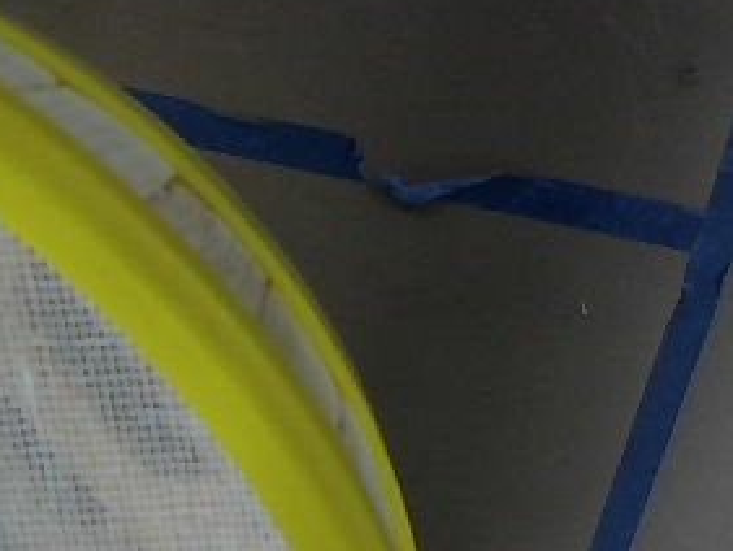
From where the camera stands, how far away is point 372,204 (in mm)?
275

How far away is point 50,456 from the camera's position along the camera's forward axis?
0.178 metres

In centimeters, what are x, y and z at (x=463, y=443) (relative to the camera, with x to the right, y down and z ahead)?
(2.4, 4.1, 29.3)

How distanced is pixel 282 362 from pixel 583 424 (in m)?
0.175

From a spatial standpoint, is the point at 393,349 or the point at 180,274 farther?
the point at 393,349

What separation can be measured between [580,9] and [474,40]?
0.076ft

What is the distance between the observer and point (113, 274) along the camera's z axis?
12.0cm

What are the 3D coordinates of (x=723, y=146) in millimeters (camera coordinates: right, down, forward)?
(79, -28, 274)

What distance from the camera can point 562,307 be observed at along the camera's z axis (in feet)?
0.930

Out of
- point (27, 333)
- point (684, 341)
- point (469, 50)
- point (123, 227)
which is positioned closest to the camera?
point (123, 227)

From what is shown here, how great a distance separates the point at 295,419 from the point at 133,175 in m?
0.031

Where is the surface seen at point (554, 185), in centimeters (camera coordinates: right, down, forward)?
(4.2, -2.0, 27.5)

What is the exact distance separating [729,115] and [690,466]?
0.085 metres

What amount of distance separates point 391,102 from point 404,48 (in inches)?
0.47

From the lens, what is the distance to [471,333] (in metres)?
0.285

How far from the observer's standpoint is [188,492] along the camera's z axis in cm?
17.2

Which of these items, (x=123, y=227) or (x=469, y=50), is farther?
(x=469, y=50)

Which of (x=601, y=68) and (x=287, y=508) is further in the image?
(x=601, y=68)

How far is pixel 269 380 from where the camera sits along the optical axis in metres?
0.127

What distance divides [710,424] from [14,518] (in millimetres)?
176

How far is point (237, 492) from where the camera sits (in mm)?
168

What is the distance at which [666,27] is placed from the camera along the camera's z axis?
265 mm

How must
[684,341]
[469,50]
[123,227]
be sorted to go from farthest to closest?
[684,341] → [469,50] → [123,227]
